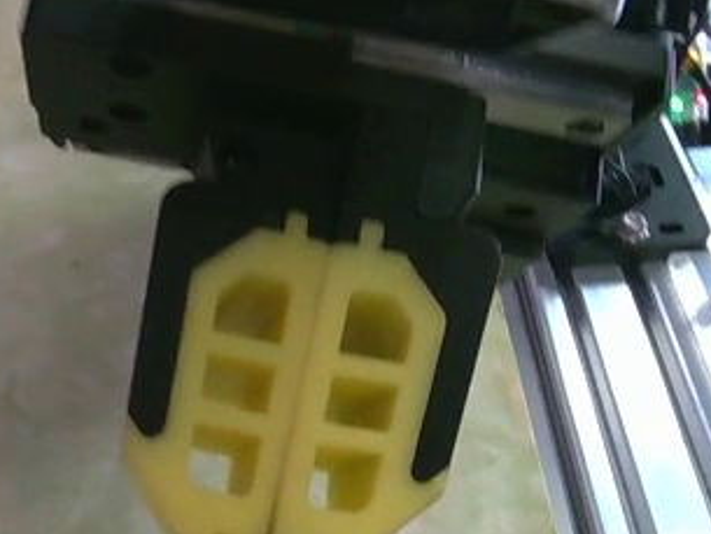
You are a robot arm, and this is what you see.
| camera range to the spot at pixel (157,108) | 5.8 inches |
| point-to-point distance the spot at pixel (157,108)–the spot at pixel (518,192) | 2.6 inches |
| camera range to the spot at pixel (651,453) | 14.5 inches |
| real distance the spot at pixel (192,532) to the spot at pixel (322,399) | 1.1 inches |
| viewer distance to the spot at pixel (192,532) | 5.3 inches |
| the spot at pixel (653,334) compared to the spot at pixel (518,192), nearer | the spot at pixel (518,192) |
